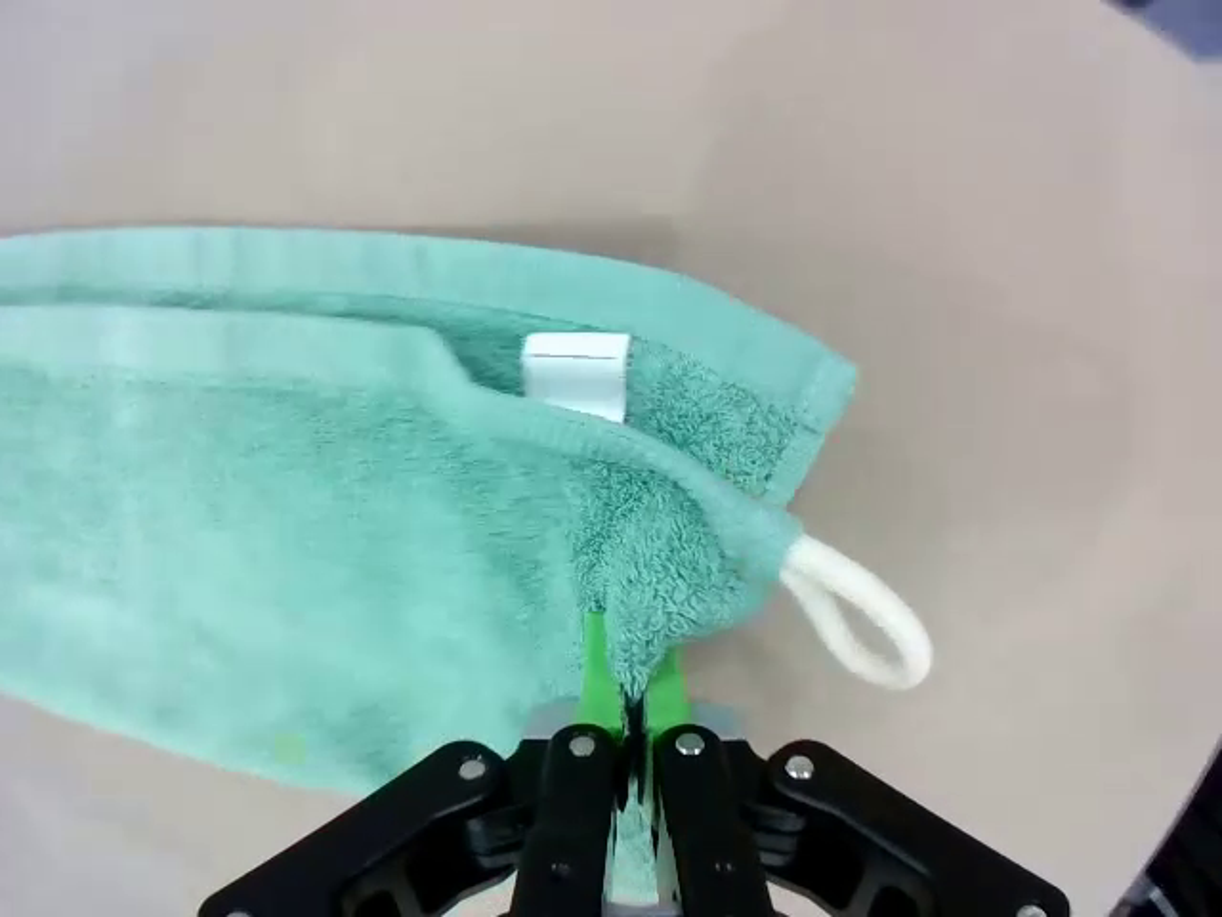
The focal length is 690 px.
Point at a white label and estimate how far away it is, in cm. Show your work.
Position in the image: (573, 375)
Endpoints: (523, 371), (625, 378)
Size in the image = √((625 - 523)² + (378 - 371)²) = 102 px
Real size ≈ 2.4 cm
Distance = focal length × real size / size in the image = 690 × 2.4 / 102 = 16.2 cm
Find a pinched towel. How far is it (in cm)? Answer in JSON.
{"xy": [285, 497], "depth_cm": 17.4}
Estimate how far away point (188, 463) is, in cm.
17.3
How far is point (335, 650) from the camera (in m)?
0.19
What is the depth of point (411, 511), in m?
0.17
